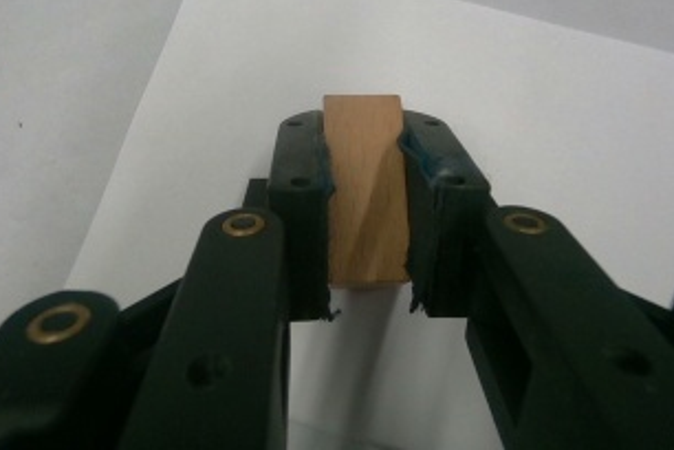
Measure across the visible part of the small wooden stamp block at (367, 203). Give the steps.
Physical span ≈ 3.9 cm
Edge pixels: (364, 97), (370, 286)
Span in pixels = √((370 - 364)² + (286 - 97)²) = 189 px
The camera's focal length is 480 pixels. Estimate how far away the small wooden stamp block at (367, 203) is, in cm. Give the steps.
Depth = focal length × physical span / span in pixels = 480 × 3.9 / 189 = 9.9 cm
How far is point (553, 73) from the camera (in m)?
0.118
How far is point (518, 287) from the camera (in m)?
0.066
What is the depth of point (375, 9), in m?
0.121
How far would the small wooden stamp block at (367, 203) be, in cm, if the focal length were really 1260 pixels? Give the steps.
Depth = focal length × physical span / span in pixels = 1260 × 3.9 / 189 = 26.0 cm
